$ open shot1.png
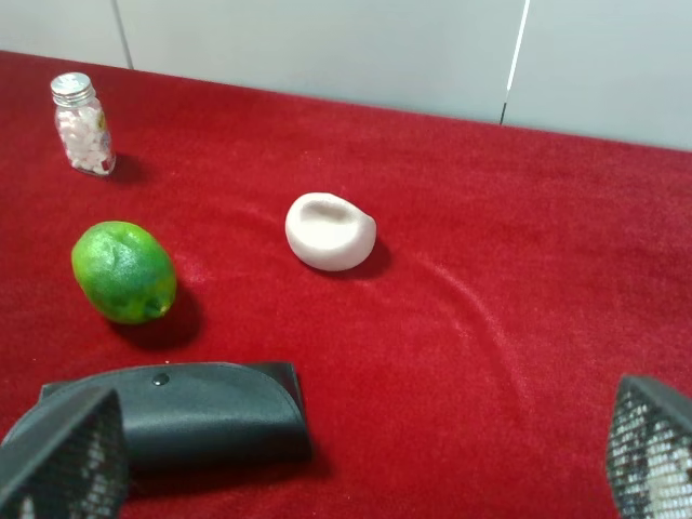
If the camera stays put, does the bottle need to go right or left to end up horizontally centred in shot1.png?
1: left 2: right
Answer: 2
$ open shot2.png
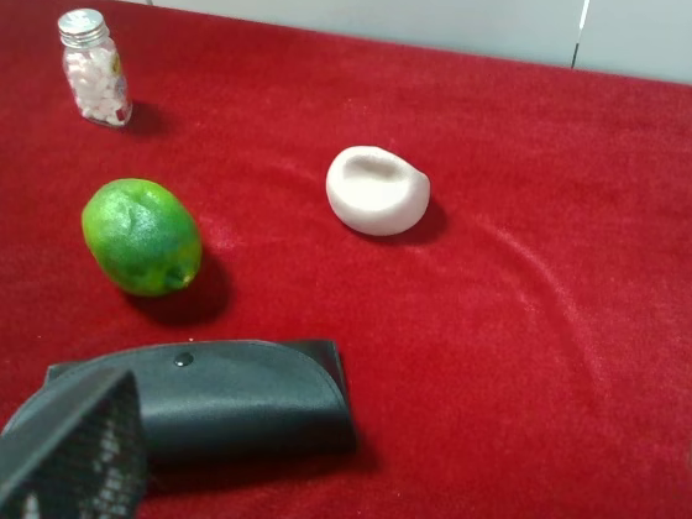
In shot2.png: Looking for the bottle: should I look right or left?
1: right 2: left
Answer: 2
